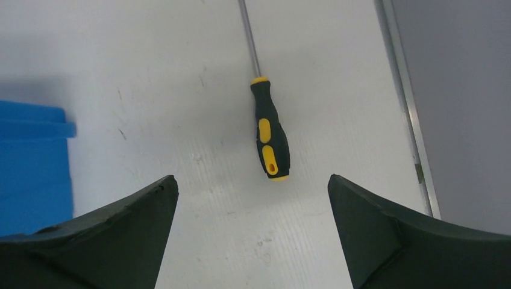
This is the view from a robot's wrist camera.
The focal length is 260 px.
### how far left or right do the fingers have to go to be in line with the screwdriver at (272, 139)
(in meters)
Right 0.016 m.

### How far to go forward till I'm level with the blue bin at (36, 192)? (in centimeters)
Approximately 3.2 cm.

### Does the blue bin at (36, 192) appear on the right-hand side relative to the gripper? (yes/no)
No.

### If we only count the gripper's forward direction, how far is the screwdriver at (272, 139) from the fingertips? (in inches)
Approximately 3.1 in.

